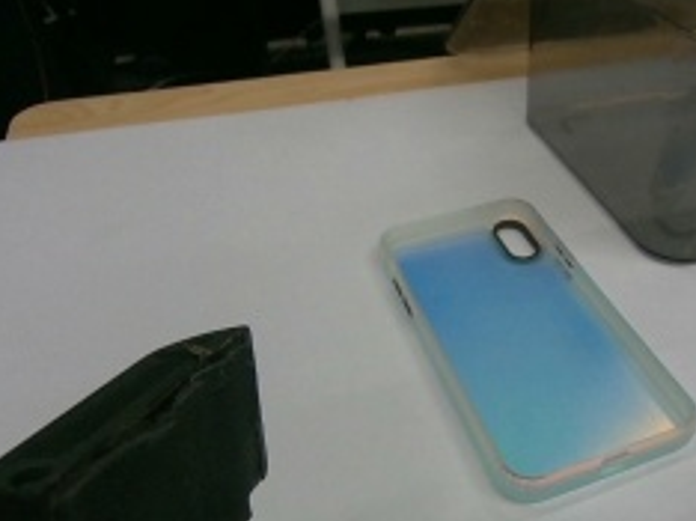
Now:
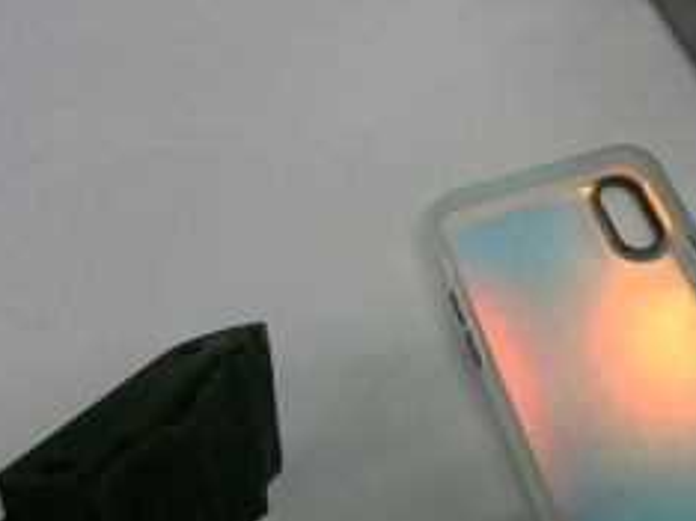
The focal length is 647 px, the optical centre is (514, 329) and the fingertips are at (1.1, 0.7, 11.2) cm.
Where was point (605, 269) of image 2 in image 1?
[500, 268]
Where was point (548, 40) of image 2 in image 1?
[465, 154]
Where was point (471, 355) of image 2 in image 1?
[406, 312]
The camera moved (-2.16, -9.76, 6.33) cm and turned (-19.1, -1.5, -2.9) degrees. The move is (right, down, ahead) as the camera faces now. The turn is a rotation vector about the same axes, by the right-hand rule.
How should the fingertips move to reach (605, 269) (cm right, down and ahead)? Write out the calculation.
In image 1: (500, 268)
Lens distortion: small
With the camera's turn undone = (500, 268) rotated by (19.1, 1.5, 2.9) degrees = (526, 34)
Parallax in y = 34 - 269 = -235 px
Pixels from centre = 34 - 329 = -295 px
Depth = (focal length * move down - pixels from centre * move ahead) / parallax = (647 * (-9.76) - (-295) * 6.33) / (-235) = (-6314.72 - (-1867.35)) / (-235) = -4447.37 / (-235) = 18.9 cm
Right of the camera = (x - centre x) * depth / focal length = (605 - 514) * 18.9 / 647 = 2.7 cm
Down from the camera = (y - centre y) * depth / focal length = (269 - 329) * 18.9 / 647 = -1.8 cm
Offset = (right, down, depth) - fingertips = (2.7, -1.8, 18.9) - (1.1, 0.7, 11.2) = (1.6, -2.5, 7.7) cm
If I closed now, would that point be between the fingertips? no
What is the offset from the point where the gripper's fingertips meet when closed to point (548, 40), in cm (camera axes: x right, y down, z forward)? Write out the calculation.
In image 1: (465, 154)
Lens distortion: small
With the camera's turn undone = (465, 154) rotated by (19.1, 1.5, 2.9) degrees = (492, -113)
Parallax in y = -113 - 40 = -153 px
Pixels from centre = -113 - 329 = -442 px
Depth = (focal length * move down - pixels from centre * move ahead) / parallax = (647 * (-9.76) - (-442) * 6.33) / (-153) = (-6314.72 - (-2797.86)) / (-153) = -3516.86 / (-153) = 23.0 cm
Right of the camera = (x - centre x) * depth / focal length = (548 - 514) * 23.0 / 647 = 1.2 cm
Down from the camera = (y - centre y) * depth / focal length = (40 - 329) * 23.0 / 647 = -10.3 cm
Offset = (right, down, depth) - fingertips = (1.2, -10.3, 23.0) - (1.1, 0.7, 11.2) = (0.1, -11.0, 11.8) cm
If I closed now, would that point be between the fingertips? no
